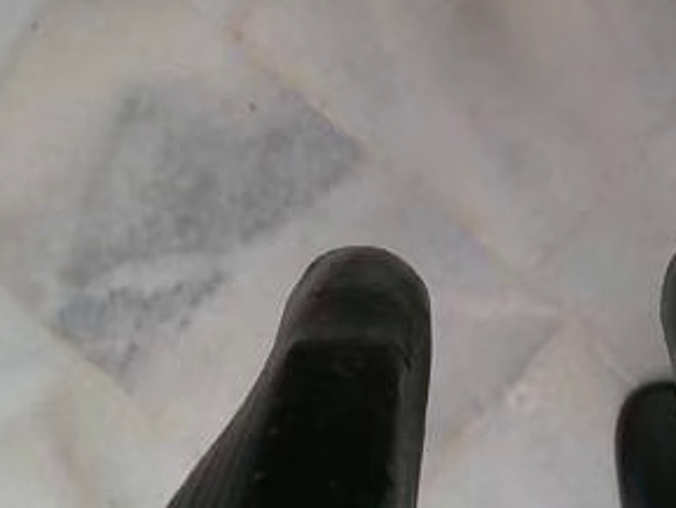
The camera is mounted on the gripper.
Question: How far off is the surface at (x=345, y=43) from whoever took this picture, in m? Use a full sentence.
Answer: The surface at (x=345, y=43) has a depth from the camera of 0.685 m.

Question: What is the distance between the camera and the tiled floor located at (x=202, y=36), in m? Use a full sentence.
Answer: The tiled floor located at (x=202, y=36) lies at roughly 0.711 m from the camera.

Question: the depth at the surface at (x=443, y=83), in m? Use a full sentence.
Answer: The z-distance from the camera to the surface at (x=443, y=83) is 0.668 m.

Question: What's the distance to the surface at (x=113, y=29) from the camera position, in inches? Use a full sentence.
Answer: In camera coordinates, the surface at (x=113, y=29) has a depth of 28.7 in.

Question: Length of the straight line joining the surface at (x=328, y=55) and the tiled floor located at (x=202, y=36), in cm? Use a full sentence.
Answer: The distance of the surface at (x=328, y=55) from the tiled floor located at (x=202, y=36) is about 9.4 cm.

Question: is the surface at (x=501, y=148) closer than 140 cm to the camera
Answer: yes

